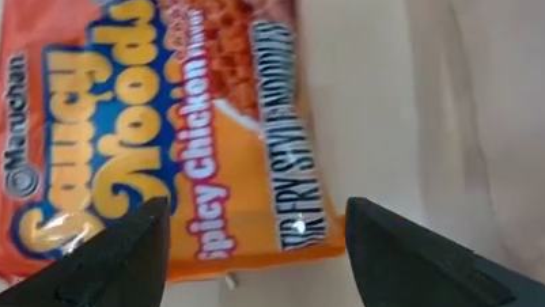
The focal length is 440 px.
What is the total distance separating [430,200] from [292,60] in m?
0.07

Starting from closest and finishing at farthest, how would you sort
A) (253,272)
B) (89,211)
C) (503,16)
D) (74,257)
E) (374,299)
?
(74,257)
(374,299)
(89,211)
(253,272)
(503,16)

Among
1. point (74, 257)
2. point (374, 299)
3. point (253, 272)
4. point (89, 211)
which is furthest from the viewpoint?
point (253, 272)

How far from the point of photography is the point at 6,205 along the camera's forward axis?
128mm

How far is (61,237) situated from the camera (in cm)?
12.5

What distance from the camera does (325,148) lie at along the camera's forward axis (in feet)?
0.54

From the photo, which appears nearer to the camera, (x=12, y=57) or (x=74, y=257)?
(x=74, y=257)

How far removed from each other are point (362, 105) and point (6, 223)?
12.8cm

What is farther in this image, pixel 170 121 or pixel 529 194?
pixel 529 194

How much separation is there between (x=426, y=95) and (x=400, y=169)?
3.0 cm

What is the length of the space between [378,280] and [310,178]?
0.04m

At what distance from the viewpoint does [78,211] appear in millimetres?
126

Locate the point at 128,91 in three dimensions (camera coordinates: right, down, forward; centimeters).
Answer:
(-4.5, -1.9, 13.3)

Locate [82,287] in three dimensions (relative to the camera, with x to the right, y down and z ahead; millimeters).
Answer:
(-27, 19, 61)

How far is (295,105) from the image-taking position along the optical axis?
0.427 feet

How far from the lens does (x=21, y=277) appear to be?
12.5 cm

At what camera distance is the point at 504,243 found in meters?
0.16

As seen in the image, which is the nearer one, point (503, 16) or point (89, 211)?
point (89, 211)

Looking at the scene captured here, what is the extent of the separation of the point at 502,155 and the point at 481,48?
0.04 meters

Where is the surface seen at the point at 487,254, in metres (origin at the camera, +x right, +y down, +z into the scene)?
(0.071, 0.034, 0.158)

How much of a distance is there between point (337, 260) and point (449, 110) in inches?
2.67

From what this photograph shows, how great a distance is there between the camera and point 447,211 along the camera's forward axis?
0.16 metres

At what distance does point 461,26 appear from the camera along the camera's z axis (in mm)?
175
